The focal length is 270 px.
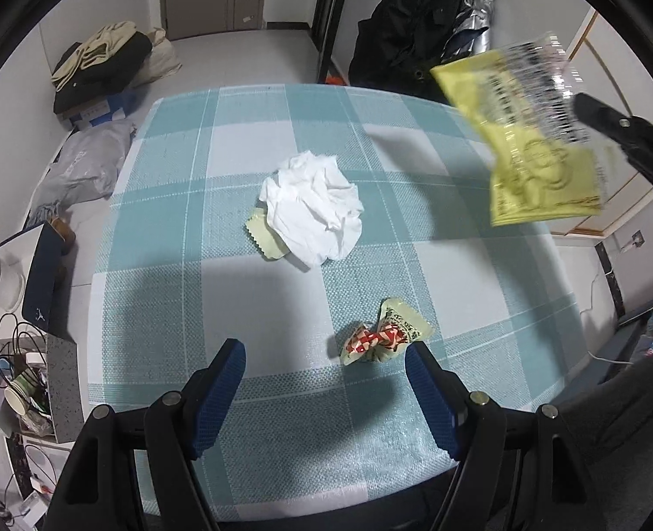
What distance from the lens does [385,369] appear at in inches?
5.50

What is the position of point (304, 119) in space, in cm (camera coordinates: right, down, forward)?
(-1.9, -13.5, 22.0)

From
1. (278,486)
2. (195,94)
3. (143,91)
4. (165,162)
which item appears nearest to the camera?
(278,486)

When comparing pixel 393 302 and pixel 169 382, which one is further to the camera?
pixel 393 302

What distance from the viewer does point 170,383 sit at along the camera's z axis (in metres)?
0.113

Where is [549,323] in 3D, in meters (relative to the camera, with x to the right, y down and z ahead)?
(0.204, 0.050, 0.175)

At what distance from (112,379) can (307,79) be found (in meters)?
1.328

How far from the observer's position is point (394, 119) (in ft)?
0.815

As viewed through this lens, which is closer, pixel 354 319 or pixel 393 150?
pixel 354 319

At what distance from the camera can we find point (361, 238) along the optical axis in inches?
6.86

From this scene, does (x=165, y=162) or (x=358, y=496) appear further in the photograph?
(x=165, y=162)

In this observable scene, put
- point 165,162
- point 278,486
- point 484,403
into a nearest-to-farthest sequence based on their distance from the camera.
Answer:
point 484,403
point 278,486
point 165,162

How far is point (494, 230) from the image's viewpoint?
20.6 centimetres

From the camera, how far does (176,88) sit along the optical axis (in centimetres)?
89.5

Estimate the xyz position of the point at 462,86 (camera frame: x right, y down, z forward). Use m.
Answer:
(0.086, -0.115, 0.125)

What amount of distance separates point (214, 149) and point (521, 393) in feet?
1.006

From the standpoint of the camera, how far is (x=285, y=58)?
3.776 ft

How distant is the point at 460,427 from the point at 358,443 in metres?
0.079

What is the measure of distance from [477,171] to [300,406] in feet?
0.892

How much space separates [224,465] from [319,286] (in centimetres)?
11.5

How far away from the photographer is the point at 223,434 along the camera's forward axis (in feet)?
0.356

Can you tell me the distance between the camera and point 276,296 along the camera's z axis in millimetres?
147

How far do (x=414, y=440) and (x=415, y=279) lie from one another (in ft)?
0.334
